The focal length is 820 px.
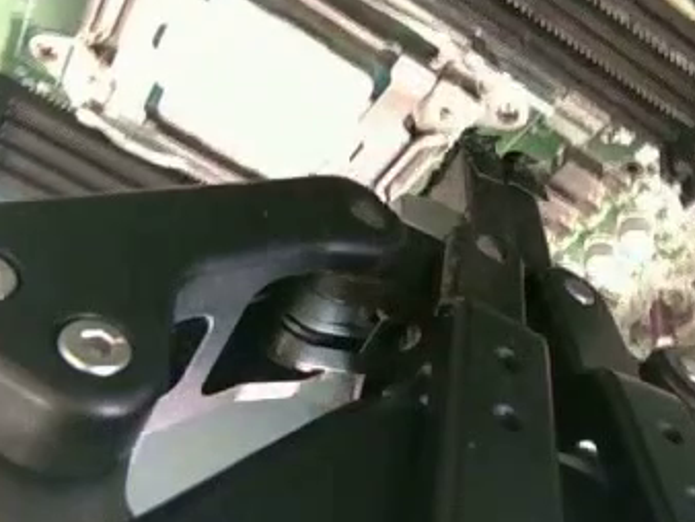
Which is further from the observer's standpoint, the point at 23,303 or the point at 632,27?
the point at 632,27

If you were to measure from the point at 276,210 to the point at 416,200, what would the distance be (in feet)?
0.12

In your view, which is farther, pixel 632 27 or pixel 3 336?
pixel 632 27

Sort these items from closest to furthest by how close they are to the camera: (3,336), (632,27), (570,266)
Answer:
(3,336) < (632,27) < (570,266)

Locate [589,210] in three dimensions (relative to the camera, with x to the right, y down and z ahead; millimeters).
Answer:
(58, -12, 192)

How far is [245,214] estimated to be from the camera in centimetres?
9.8

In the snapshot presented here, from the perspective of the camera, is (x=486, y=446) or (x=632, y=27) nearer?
(x=486, y=446)

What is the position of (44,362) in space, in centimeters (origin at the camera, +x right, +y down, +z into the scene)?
(-2.4, 0.8, 6.9)

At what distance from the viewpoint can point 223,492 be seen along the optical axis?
0.228 feet

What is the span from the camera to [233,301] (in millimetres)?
96

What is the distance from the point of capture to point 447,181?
0.496 feet

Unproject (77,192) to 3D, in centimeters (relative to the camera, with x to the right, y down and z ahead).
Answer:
(-7.5, -1.9, 23.4)

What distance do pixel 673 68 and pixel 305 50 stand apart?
0.247 feet

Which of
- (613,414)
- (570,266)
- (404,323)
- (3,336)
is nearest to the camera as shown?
(3,336)

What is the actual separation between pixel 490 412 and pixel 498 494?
0.01 m

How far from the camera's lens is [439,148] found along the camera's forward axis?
186 millimetres

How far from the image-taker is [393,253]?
0.372 ft

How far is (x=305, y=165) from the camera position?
7.73 inches

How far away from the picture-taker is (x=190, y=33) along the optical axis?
17.5 centimetres

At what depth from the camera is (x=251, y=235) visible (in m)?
0.10

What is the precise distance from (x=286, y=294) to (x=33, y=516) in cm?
4.7

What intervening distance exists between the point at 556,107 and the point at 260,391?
101mm

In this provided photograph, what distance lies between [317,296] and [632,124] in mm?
92
